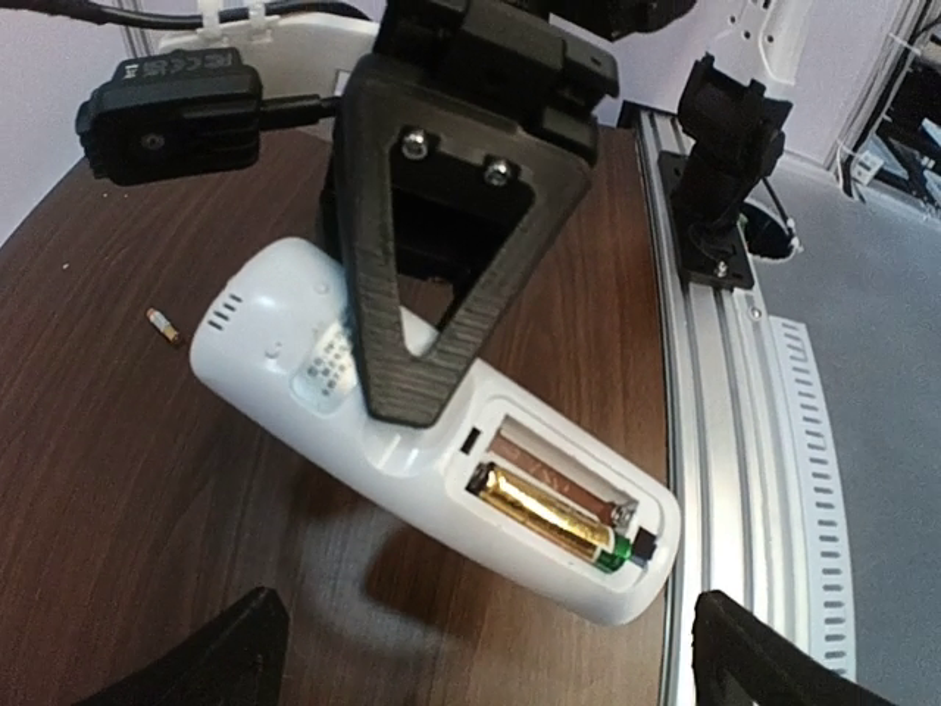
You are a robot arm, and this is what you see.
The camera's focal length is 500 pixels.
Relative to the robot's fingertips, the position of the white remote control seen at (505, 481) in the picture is higher.
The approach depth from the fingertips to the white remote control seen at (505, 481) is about 3.1 centimetres.
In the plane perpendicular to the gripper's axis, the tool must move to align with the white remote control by 0.4 centimetres right and 1.5 centimetres up.
